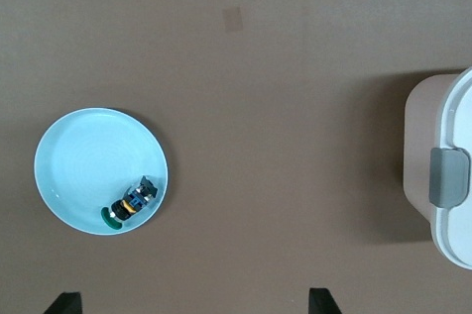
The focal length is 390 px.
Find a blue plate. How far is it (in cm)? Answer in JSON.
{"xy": [94, 153], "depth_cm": 54.1}
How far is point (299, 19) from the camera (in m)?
0.506
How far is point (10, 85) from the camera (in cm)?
52.1
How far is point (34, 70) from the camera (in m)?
0.517
